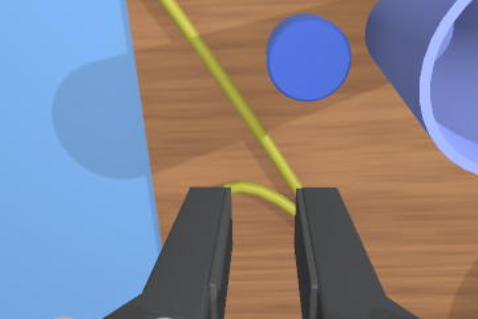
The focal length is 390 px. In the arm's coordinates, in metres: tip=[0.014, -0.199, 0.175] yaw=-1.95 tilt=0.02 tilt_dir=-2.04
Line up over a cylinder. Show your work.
Cylinder: pixel (307, 57)
Where the gripper would land: (260, 96)
Offset right in the image ≈ 0.022 m
Offset up in the image ≈ 0.026 m
Image right, in the arm's axes = (cos(yaw), sin(yaw)) = (cos(-1.95), sin(-1.95)) = (-0.370, -0.929)
Image up, in the arm's axes = (-sin(yaw), cos(yaw)) = (0.929, -0.370)
Move = offset right · image right + offset up · image up = 0.022 · (-0.370, -0.929) + 0.026 · (0.929, -0.370) = (0.016, -0.030) m
New position = tip + move = (0.014, -0.199) + (0.016, -0.030) = (0.030, -0.229) m
Length of the move = √(0.016² + (-0.030)²) = 0.034 m
Lined up before the move (within 0.02 m)? 0.034 ≥ 0.02, so no
